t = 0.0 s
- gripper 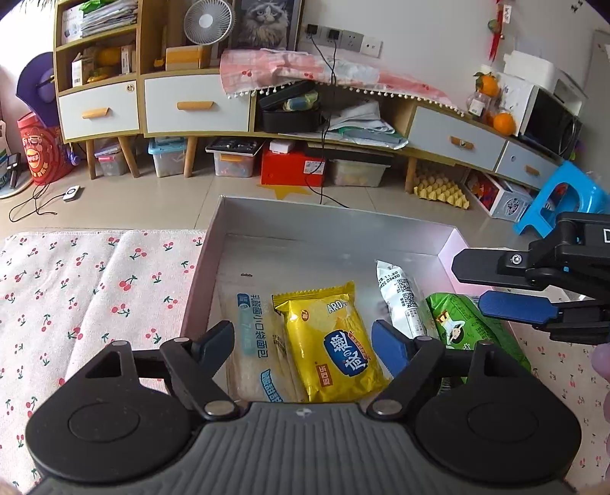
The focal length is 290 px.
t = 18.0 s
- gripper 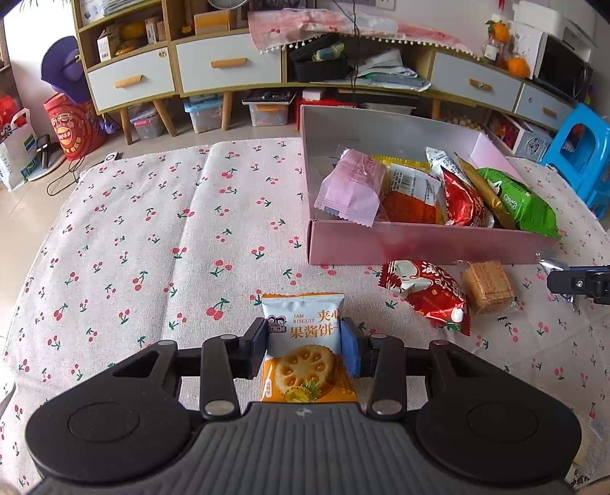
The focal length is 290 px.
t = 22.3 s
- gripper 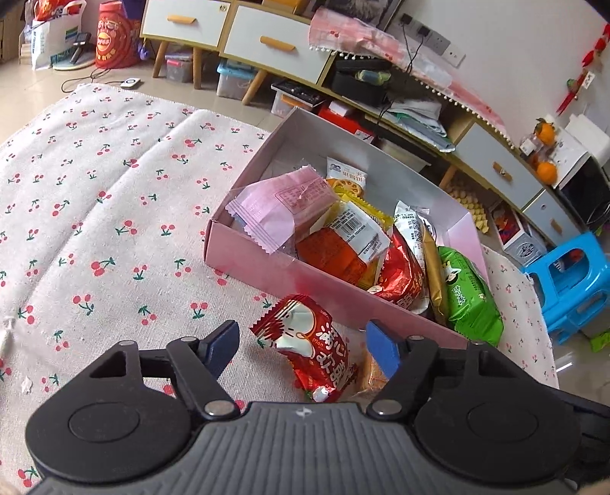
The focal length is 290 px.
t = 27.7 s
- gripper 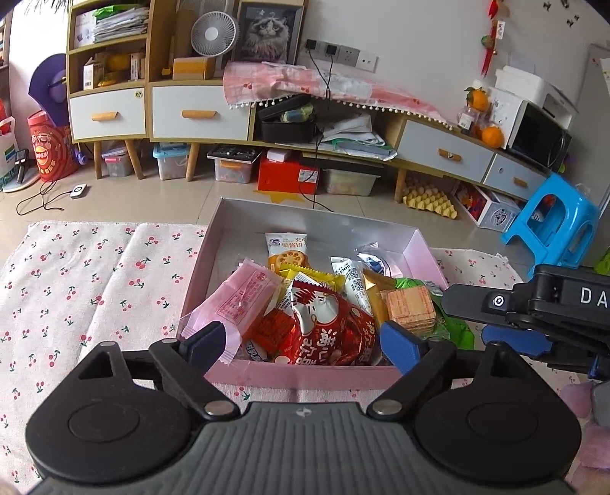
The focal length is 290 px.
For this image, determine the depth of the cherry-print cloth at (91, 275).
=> About 23.7cm
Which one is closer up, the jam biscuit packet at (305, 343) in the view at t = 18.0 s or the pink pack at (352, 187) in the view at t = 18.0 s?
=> The jam biscuit packet
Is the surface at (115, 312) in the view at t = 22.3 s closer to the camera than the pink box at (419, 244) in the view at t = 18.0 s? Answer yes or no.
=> Yes
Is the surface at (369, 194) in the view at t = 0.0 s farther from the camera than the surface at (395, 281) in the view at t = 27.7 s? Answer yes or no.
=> Yes
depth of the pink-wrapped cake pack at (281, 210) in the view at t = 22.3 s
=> About 15.3cm
